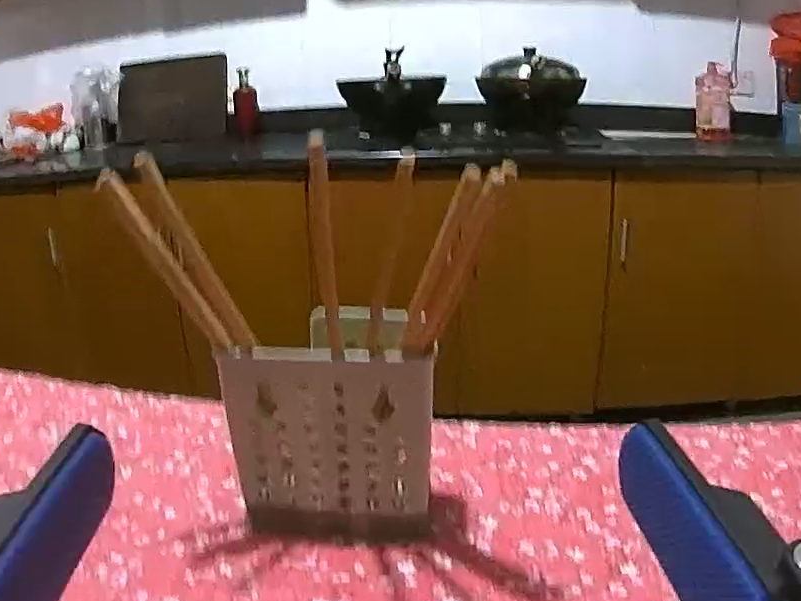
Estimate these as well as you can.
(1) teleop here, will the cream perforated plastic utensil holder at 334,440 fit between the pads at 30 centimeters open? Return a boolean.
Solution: true
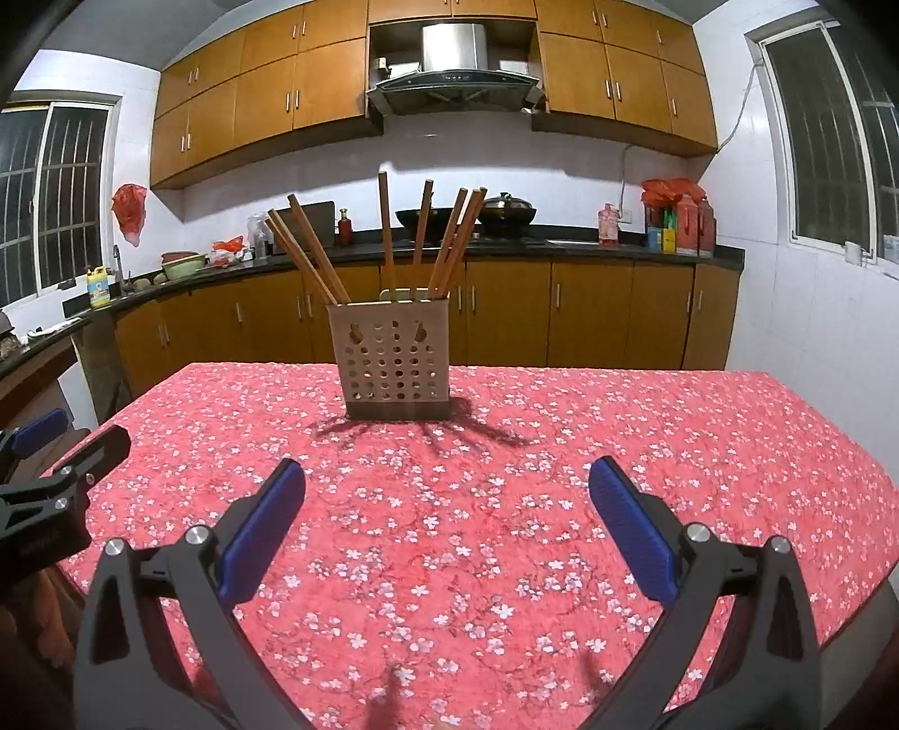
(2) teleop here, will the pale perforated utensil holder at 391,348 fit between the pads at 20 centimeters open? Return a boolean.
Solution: true
